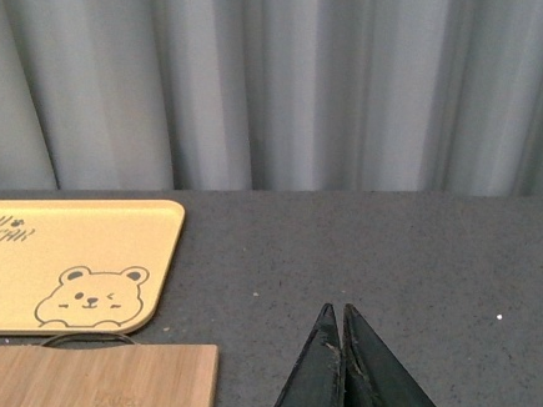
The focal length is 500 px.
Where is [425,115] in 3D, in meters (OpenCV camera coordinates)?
(0.198, -0.114, 0.636)

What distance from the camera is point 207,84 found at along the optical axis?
0.63m

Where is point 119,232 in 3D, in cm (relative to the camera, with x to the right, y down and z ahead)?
(-18.6, 3.6, 61.4)

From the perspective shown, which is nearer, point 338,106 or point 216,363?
point 216,363

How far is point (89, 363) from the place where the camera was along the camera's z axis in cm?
42.2

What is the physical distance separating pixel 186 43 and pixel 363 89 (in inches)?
9.23

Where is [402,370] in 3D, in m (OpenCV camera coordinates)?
(0.021, 0.027, 0.079)

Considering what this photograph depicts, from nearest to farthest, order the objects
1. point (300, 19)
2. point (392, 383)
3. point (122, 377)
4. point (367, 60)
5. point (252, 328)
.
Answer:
point (392, 383)
point (122, 377)
point (252, 328)
point (300, 19)
point (367, 60)

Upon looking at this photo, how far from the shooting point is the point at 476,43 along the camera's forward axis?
0.62 meters

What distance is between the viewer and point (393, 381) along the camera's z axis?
75mm

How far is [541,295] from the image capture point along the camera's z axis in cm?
50.5

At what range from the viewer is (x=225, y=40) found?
60.4 centimetres

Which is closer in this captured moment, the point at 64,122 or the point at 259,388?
the point at 259,388

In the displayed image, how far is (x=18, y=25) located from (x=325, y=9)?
37.1cm

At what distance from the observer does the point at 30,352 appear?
435mm

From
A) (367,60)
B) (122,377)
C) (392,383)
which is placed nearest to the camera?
(392,383)

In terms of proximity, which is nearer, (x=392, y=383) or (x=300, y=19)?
(x=392, y=383)

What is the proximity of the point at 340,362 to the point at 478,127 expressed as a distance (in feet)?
2.16

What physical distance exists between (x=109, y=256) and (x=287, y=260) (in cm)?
20.4

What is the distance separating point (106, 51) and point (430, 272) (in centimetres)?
45.2

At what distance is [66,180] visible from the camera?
2.345 ft

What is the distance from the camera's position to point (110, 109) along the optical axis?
633 millimetres

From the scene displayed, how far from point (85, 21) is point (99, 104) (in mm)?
102
